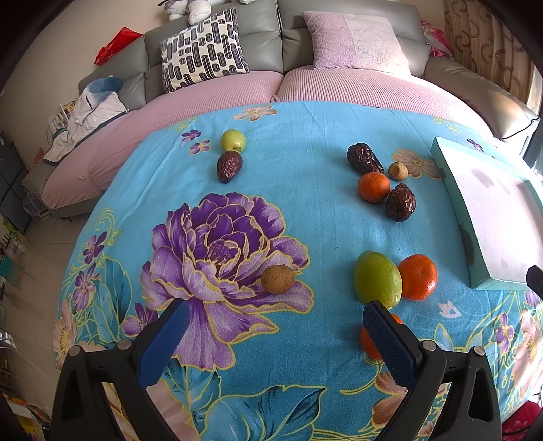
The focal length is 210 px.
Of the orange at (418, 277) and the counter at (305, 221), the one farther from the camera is the counter.
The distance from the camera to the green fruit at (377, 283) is 13.6 cm.
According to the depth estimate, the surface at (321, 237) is 19.2 cm from the camera.
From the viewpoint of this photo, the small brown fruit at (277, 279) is 15.6 cm away.
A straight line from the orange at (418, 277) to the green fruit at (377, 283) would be 3.9 cm long.
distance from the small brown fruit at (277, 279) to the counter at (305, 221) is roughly 7.4 cm
